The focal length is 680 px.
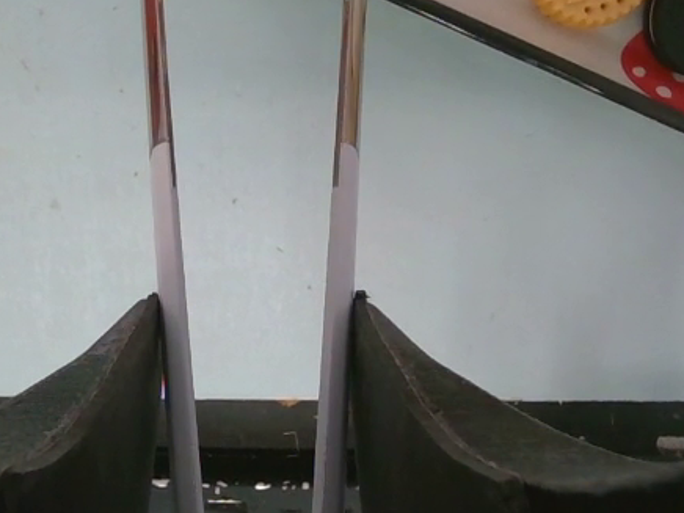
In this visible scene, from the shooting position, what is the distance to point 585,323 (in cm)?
30.5

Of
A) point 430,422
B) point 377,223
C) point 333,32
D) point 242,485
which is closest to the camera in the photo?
point 430,422

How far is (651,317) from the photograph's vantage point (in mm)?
306

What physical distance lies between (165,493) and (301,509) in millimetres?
63

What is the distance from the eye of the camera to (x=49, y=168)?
10.42 inches

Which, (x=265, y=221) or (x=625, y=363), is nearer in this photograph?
(x=265, y=221)

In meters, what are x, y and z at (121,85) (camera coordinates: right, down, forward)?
(-0.088, -0.068, 0.259)

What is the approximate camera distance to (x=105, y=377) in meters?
0.10

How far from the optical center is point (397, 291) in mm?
292

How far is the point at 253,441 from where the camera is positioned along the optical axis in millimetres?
305

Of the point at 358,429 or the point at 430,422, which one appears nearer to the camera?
the point at 430,422

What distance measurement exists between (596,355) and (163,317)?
0.23 m

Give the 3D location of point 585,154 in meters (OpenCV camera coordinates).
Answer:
(0.097, -0.041, 0.284)

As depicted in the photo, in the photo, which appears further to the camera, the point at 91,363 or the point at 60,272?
the point at 60,272

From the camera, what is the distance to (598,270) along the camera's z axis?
0.979 feet

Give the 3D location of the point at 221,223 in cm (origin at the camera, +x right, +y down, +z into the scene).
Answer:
(-5.0, -1.4, 27.7)

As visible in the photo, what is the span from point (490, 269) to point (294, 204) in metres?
0.09

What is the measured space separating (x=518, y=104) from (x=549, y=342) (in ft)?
0.34

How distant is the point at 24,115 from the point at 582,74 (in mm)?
215

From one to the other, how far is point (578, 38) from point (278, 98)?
0.380 feet

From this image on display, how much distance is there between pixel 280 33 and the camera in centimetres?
26.0

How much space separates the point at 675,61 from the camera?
262 millimetres

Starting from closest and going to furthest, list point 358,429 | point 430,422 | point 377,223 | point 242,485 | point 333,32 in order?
point 430,422, point 358,429, point 333,32, point 377,223, point 242,485
